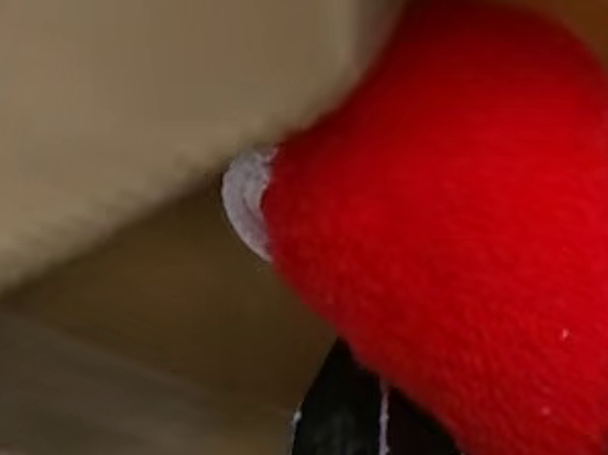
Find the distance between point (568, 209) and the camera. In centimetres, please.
5.9
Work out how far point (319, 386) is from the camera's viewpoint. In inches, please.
2.6
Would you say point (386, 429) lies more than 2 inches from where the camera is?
yep
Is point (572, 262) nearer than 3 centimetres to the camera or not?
nope
